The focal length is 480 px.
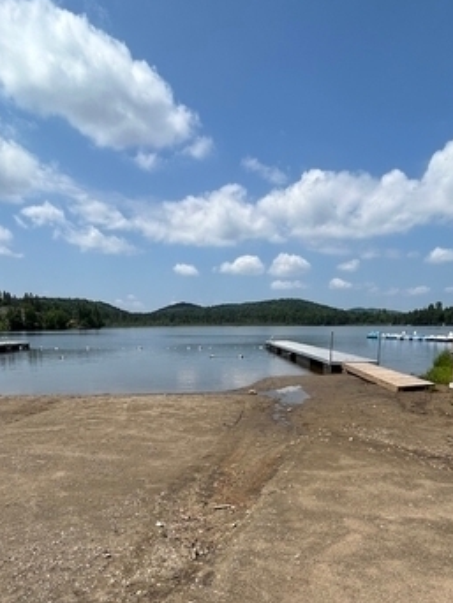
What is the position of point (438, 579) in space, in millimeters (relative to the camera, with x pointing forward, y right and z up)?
(3549, 1729, -2266)

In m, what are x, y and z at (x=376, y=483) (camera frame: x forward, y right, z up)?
(5.90, 1.95, -2.39)

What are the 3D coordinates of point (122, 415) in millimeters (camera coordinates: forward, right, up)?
(12185, -2704, -3030)

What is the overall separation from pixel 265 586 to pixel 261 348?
4642 centimetres

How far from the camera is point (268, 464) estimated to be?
7.30 metres

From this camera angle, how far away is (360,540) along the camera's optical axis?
428 centimetres

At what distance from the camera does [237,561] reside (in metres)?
3.96

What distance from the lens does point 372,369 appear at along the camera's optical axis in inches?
809

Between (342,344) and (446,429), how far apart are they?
142 feet

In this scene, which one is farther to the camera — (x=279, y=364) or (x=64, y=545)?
(x=279, y=364)

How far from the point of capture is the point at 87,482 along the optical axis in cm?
651

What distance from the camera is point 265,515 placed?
5.03 metres

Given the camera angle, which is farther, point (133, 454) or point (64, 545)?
point (133, 454)

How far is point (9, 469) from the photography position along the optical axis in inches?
282

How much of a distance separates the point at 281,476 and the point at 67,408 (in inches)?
355

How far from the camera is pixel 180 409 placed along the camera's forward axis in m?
13.0

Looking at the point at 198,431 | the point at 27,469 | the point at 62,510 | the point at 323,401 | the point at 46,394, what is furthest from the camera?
the point at 46,394

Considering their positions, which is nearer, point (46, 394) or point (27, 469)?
point (27, 469)

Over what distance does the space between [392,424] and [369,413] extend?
1387 mm

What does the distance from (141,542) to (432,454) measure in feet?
16.7

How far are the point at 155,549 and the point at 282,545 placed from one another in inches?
49.3

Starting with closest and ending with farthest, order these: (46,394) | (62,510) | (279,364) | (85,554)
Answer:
(85,554), (62,510), (46,394), (279,364)

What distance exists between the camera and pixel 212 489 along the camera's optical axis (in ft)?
20.7
